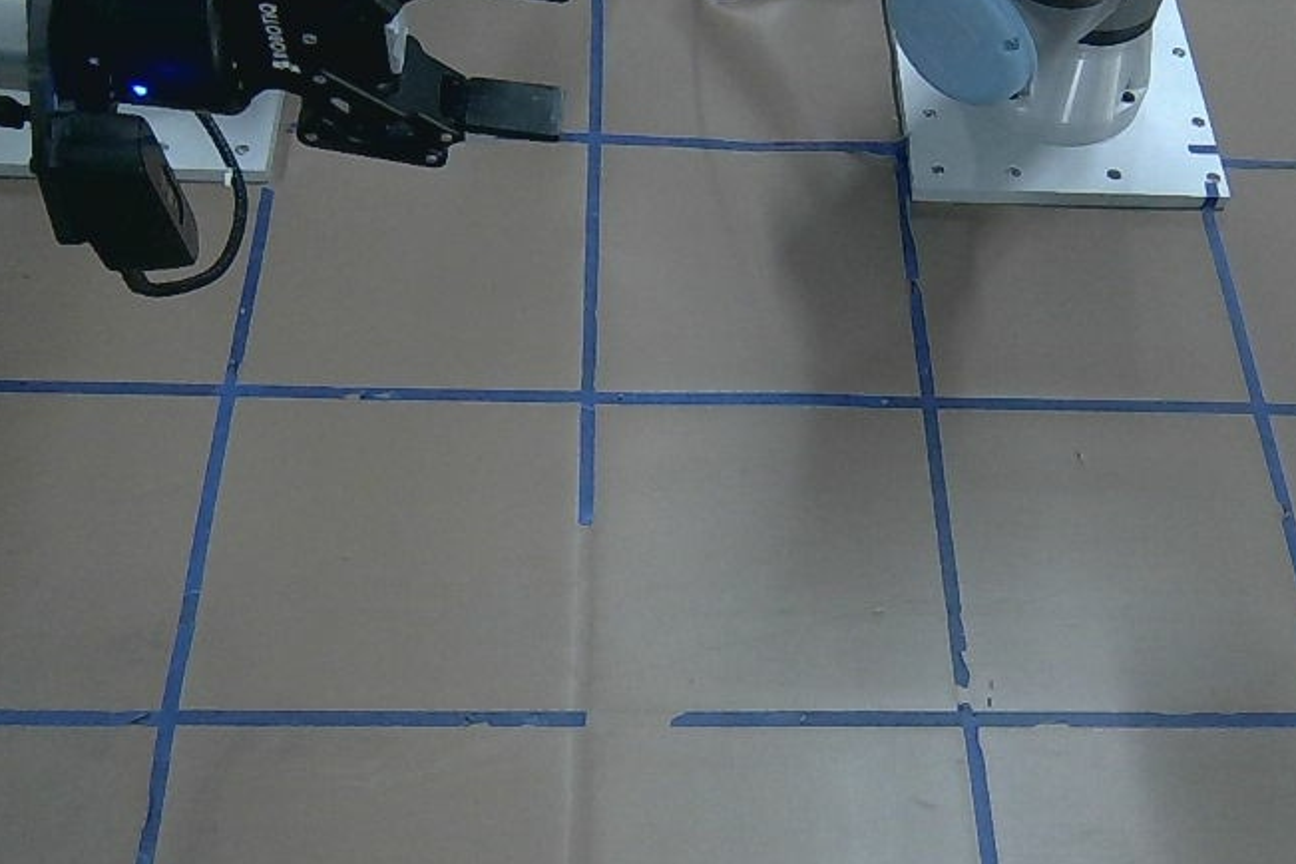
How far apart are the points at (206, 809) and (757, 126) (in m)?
0.654
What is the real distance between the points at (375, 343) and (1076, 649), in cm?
52.4
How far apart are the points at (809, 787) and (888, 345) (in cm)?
33.9
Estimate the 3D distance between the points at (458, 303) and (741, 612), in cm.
31.2
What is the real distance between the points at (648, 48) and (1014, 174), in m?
0.318
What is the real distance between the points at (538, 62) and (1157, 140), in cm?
49.9
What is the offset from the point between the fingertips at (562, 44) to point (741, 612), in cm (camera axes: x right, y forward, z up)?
7.9, 38.6, -23.5
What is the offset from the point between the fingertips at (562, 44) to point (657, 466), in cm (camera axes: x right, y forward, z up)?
2.3, 43.9, -14.0
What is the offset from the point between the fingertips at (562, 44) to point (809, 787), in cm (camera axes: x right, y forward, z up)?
11.8, 33.0, -33.7
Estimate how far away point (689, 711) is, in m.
0.859
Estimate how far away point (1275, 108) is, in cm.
114.6
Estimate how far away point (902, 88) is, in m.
1.112
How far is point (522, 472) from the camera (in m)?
0.941
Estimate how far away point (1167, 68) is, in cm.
114.2
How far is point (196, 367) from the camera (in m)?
0.965
